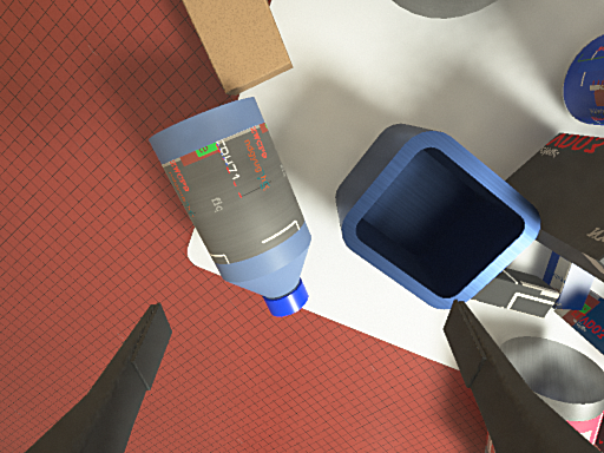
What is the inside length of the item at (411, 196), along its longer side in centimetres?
7.3
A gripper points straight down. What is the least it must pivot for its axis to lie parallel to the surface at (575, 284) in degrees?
90
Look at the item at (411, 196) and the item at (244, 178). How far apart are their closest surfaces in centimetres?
2.1
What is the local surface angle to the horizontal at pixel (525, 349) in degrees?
90
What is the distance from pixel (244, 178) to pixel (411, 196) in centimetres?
11.9
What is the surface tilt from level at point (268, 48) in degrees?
0
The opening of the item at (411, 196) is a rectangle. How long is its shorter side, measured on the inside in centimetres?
6.1
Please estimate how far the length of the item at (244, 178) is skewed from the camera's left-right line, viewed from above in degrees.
69
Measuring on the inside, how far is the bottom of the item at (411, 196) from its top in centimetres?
5.8
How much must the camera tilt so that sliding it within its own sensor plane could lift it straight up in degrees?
69
